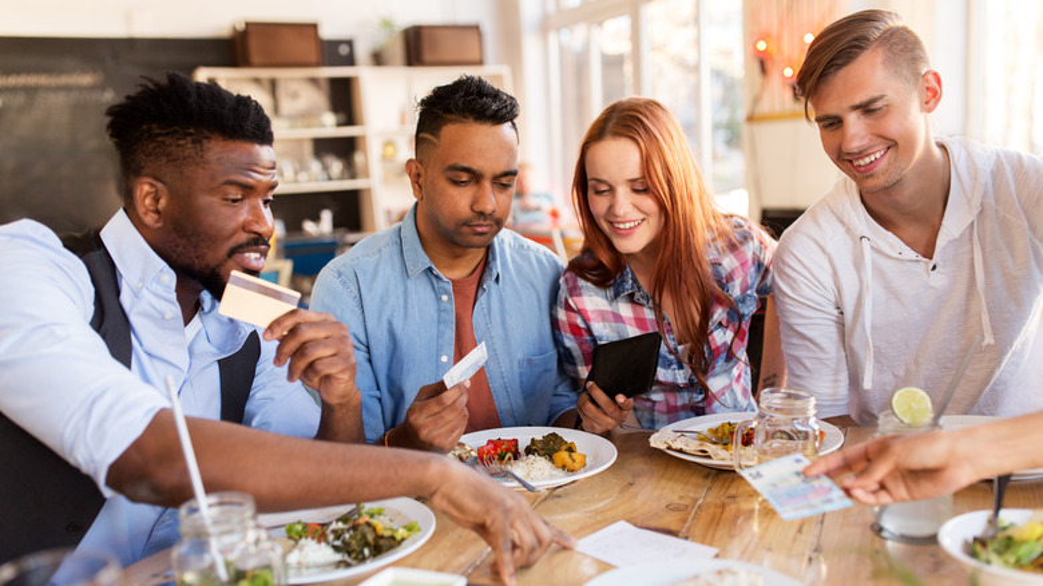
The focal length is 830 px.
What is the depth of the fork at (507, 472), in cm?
160.4
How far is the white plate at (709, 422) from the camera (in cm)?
162.3
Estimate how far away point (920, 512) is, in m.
1.205
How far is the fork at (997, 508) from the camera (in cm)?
113.6
